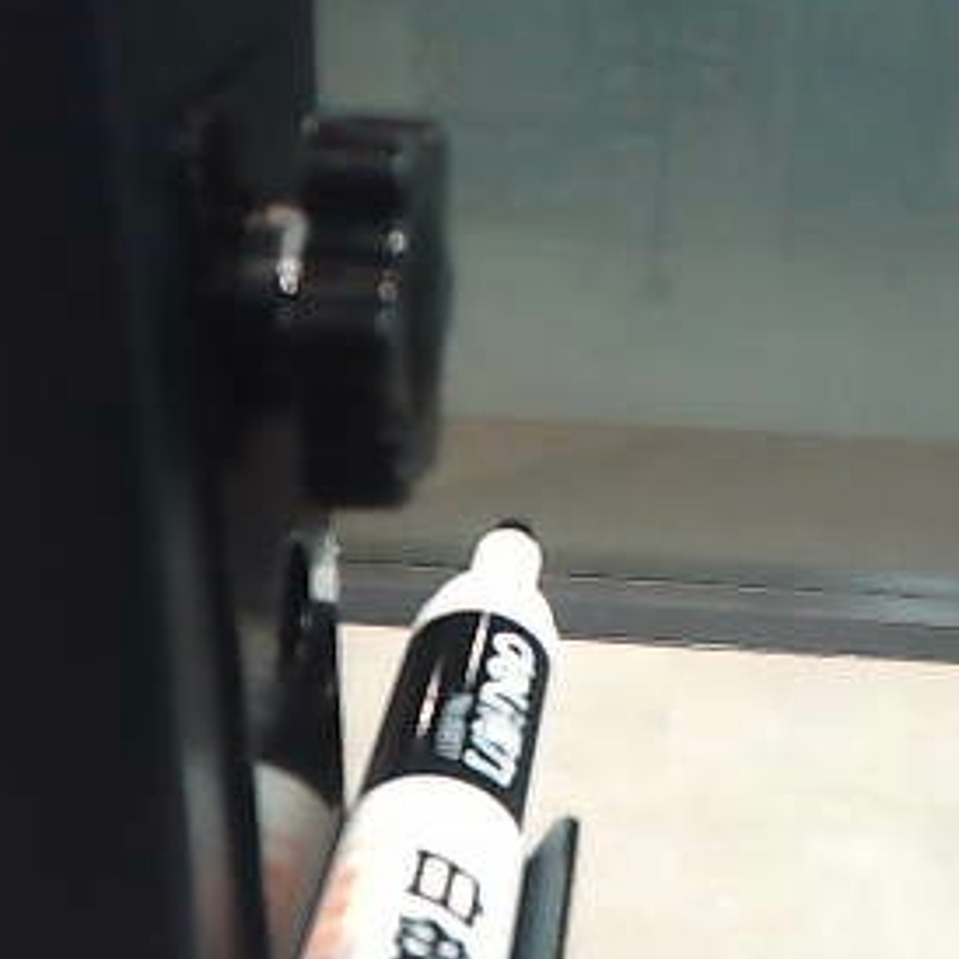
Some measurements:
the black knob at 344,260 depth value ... 7.9 cm
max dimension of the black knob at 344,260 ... 2.0 cm
